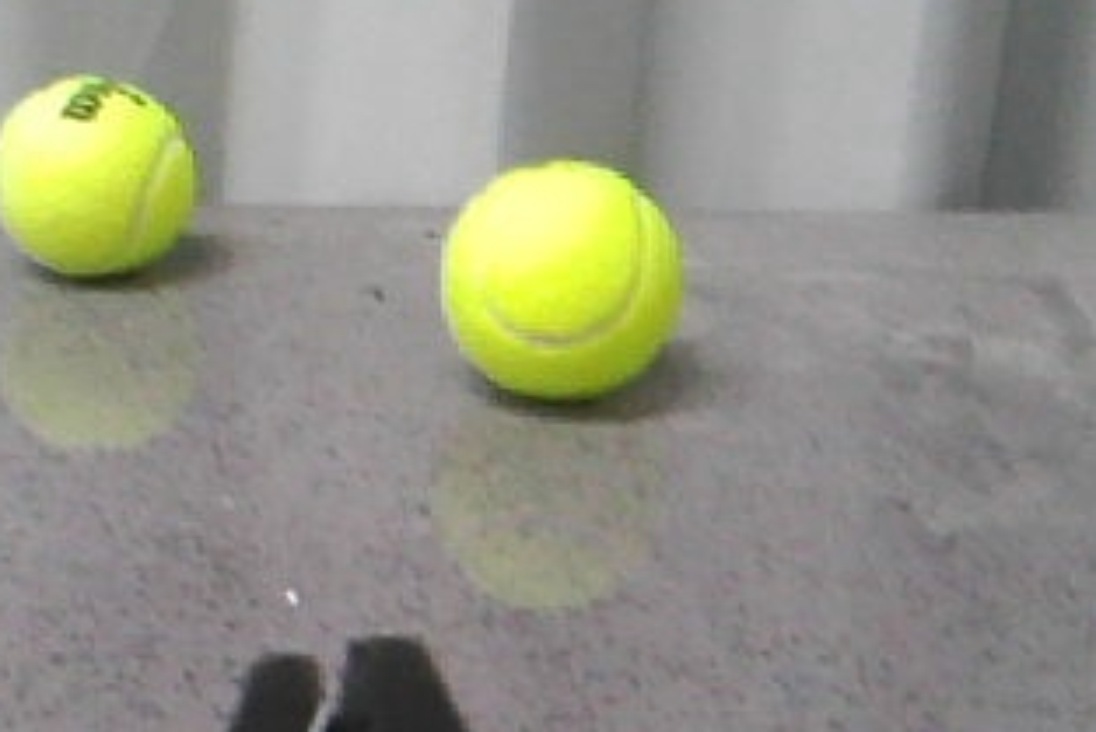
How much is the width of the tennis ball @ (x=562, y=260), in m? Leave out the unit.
0.062

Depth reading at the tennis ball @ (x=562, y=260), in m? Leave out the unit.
0.449

